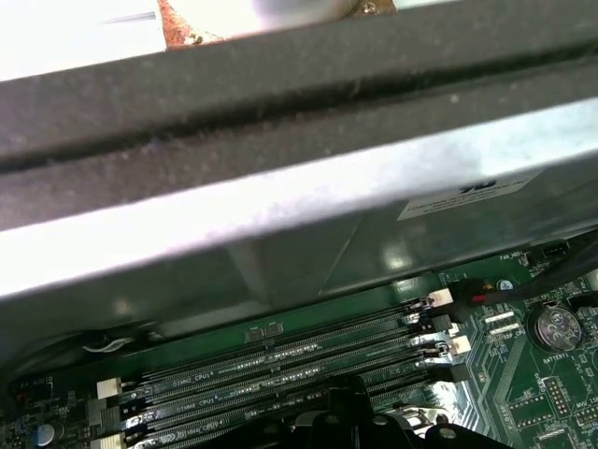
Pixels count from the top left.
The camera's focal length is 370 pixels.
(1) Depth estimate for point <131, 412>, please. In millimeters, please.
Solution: Approximately 149 millimeters
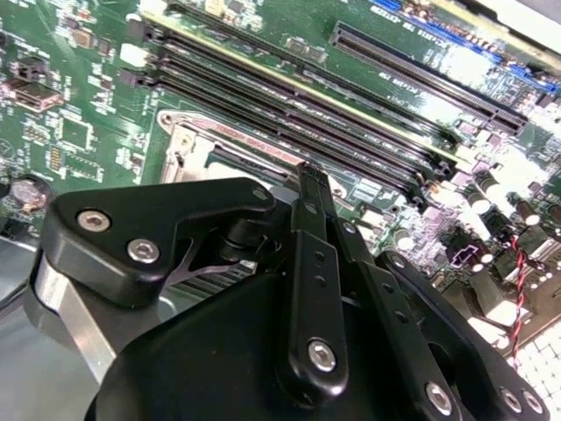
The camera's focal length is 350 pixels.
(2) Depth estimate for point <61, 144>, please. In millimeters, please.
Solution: Approximately 188 millimeters
